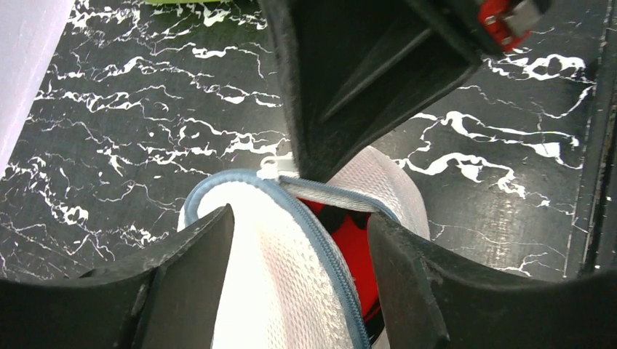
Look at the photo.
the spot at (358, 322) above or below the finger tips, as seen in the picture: below
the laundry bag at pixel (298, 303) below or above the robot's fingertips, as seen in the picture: below
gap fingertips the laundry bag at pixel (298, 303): 40 mm
